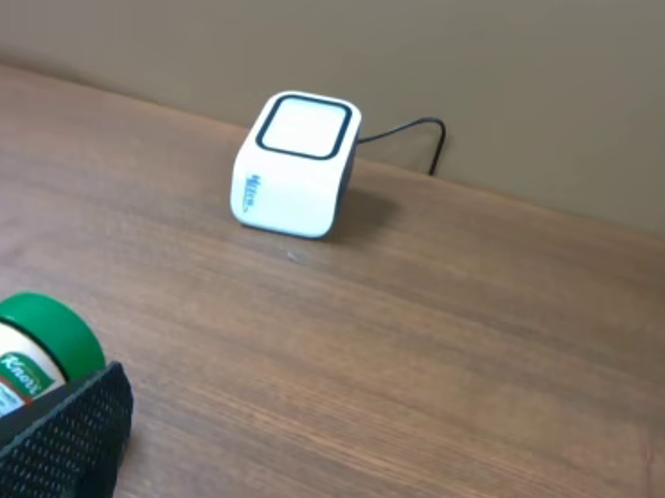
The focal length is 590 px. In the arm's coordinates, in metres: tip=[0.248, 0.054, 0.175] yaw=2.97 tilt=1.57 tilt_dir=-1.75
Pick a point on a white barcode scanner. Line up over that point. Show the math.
White barcode scanner: at (295, 157)
Where the gripper would land: below the image
Offset right in the image ≈ -0.077 m
Offset up in the image ≈ 0.380 m
Image right, in the arm's axes = (cos(yaw), sin(yaw)) = (cos(2.97), sin(2.97)) = (-0.985, 0.171)
Image up, in the arm's axes = (-sin(yaw), cos(yaw)) = (-0.171, -0.985)
Move = offset right * image right + offset up * image up = -0.077 * (-0.985, 0.171) + 0.380 * (-0.171, -0.985) = (0.011, -0.387) m
Target = tip + move = (0.248, 0.054) + (0.011, -0.387) = (0.259, -0.333) m
Distance to move = sqrt(0.011^2 + (-0.387)^2) = 0.387 m
Lined up to begin with (within 0.02 m)? 0.387 >= 0.02, so no
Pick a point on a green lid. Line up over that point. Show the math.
Green lid: at (31, 311)
Where the gripper would land: below the image
Offset right in the image ≈ -0.161 m
Offset up in the image ≈ 0.151 m
Image right, in the arm's axes = (cos(yaw), sin(yaw)) = (cos(2.97), sin(2.97)) = (-0.985, 0.171)
Image up, in the arm's axes = (-sin(yaw), cos(yaw)) = (-0.171, -0.985)
Move = offset right * image right + offset up * image up = -0.161 * (-0.985, 0.171) + 0.151 * (-0.171, -0.985) = (0.133, -0.176) m
Target = tip + move = (0.248, 0.054) + (0.133, -0.176) = (0.381, -0.122) m
Distance to move = sqrt(0.133^2 + (-0.176)^2) = 0.221 m
Lined up to begin with (within 0.02 m)? 0.221 >= 0.02, so no
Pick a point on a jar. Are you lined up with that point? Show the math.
Jar: at (11, 355)
Where the gripper would land: below the image
Offset right in the image ≈ -0.155 m
Offset up in the image ≈ 0.125 m
Image right, in the arm's axes = (cos(yaw), sin(yaw)) = (cos(2.97), sin(2.97)) = (-0.985, 0.171)
Image up, in the arm's axes = (-sin(yaw), cos(yaw)) = (-0.171, -0.985)
Move = offset right * image right + offset up * image up = -0.155 * (-0.985, 0.171) + 0.125 * (-0.171, -0.985) = (0.131, -0.150) m
Target = tip + move = (0.248, 0.054) + (0.131, -0.150) = (0.379, -0.096) m
Distance to move = sqrt(0.131^2 + (-0.150)^2) = 0.199 m
Lined up (within 0.02 m)? 0.199 >= 0.02, so no
